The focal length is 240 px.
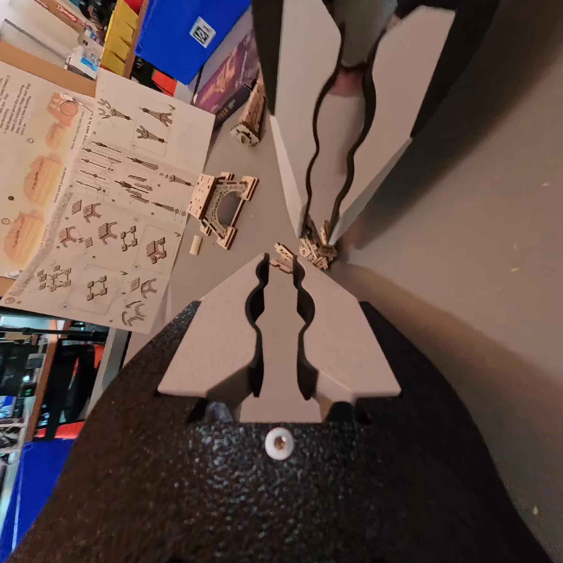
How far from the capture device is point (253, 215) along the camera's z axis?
0.25 m

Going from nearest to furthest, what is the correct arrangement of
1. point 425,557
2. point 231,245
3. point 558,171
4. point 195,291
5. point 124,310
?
1. point 425,557
2. point 558,171
3. point 231,245
4. point 195,291
5. point 124,310

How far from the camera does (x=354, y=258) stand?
6.15 inches

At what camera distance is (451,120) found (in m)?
0.13

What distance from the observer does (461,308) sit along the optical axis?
0.366 feet

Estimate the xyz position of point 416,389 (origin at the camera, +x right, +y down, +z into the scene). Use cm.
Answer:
(3.7, 3.0, 6.5)

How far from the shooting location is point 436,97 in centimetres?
10.0

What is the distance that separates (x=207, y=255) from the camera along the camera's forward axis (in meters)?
0.30

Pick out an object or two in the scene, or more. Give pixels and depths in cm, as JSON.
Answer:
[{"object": "grey table", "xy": [456, 213], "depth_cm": 12.1}, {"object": "printed instruction sheet", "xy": [91, 198], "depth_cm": 33.6}, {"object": "small white cylinder", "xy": [196, 244], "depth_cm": 31.6}, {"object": "purple box", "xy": [231, 82], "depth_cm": 31.5}]

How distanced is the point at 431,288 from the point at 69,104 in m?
0.52

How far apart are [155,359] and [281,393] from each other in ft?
0.41

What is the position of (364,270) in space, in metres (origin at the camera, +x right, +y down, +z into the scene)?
(0.053, -0.007, 0.150)

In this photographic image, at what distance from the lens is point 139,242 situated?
1.151 feet

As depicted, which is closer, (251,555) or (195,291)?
(251,555)

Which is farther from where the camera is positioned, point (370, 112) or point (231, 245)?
point (231, 245)

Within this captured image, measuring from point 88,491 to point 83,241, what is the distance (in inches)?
15.21

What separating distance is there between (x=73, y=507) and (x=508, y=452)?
0.455 ft

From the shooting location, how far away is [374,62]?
98mm
